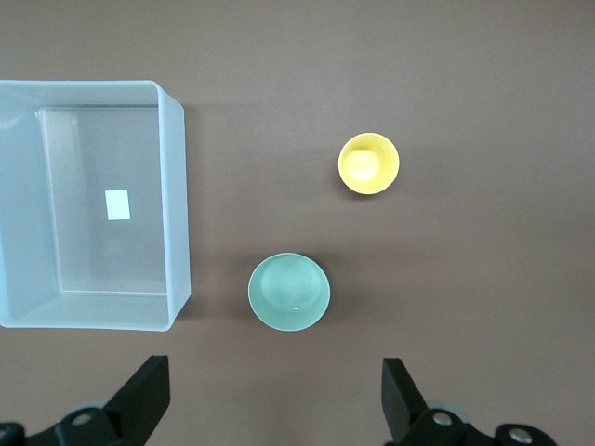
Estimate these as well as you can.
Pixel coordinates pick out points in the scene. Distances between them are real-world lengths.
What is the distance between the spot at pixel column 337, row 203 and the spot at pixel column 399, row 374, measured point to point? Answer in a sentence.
The distance separating the spot at pixel column 337, row 203 and the spot at pixel column 399, row 374 is roughly 43.4 centimetres.
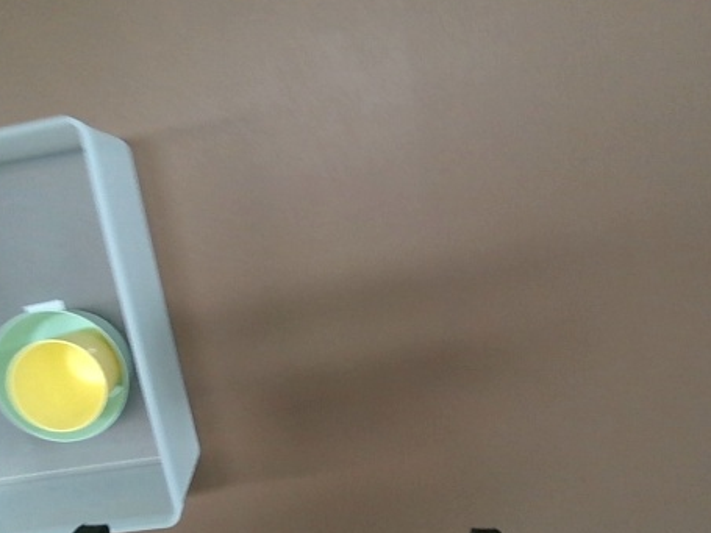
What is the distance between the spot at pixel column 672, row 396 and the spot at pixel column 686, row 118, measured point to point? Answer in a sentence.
The distance separating the spot at pixel column 672, row 396 and the spot at pixel column 686, row 118 is roughly 24.5 centimetres.
